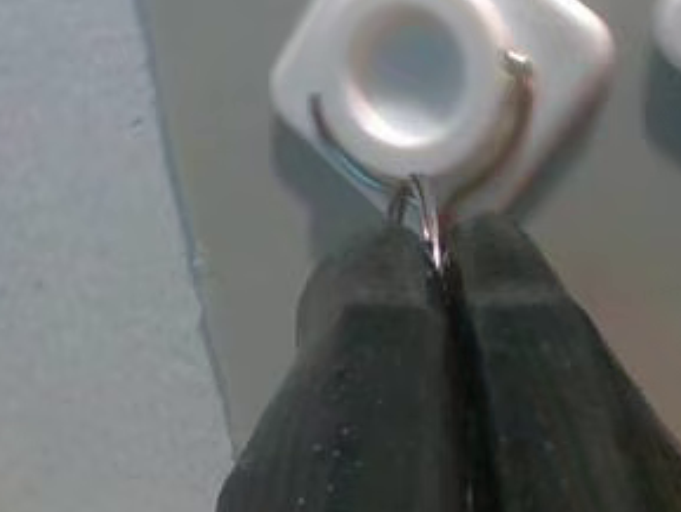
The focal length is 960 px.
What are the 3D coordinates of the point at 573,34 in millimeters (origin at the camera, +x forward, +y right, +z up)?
(110, 27, 26)

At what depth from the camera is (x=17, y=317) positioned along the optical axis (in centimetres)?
20.4

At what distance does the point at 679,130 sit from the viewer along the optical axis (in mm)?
112

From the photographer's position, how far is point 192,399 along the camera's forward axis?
17.8 centimetres

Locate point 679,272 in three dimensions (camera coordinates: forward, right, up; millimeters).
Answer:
(116, 41, -2)

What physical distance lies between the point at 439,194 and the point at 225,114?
4.9cm

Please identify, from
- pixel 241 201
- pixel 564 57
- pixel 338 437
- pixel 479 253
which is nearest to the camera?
pixel 338 437

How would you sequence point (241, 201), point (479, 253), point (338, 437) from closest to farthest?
1. point (338, 437)
2. point (479, 253)
3. point (241, 201)

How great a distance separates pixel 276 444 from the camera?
67mm

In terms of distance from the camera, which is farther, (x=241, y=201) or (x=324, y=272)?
(x=241, y=201)

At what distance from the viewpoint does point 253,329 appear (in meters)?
0.164

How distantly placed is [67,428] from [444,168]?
116 mm

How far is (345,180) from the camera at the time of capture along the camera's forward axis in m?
0.142

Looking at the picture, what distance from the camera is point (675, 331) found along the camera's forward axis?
0.118 metres

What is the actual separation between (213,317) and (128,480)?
1.82 inches

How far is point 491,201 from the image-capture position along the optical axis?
123 millimetres

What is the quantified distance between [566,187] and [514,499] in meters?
0.067

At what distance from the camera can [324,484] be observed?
0.203 ft

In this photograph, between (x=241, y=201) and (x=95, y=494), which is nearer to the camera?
(x=241, y=201)

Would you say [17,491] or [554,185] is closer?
[554,185]

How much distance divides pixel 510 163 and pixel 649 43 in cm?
2.2

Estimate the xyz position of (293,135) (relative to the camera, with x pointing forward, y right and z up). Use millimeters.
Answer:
(147, -7, 19)
